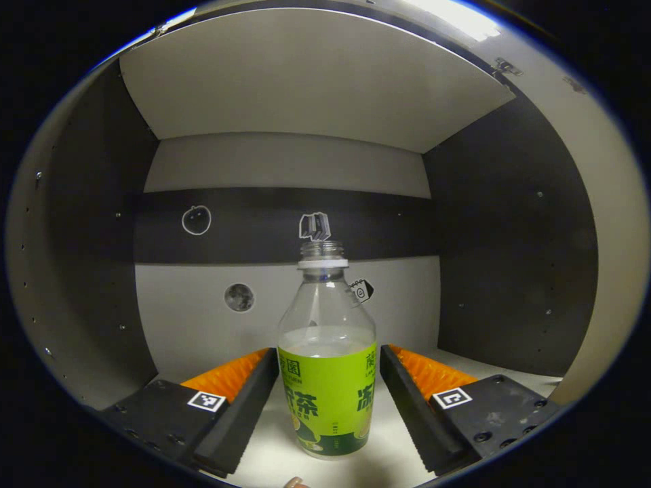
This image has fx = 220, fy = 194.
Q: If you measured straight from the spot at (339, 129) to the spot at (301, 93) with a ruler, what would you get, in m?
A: 0.106
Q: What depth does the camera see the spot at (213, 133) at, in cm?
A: 29.0
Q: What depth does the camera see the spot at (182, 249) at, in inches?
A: 10.3
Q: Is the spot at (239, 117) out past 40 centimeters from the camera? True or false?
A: False.
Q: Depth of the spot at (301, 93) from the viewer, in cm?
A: 22.3
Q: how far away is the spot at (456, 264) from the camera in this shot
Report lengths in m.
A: 0.314
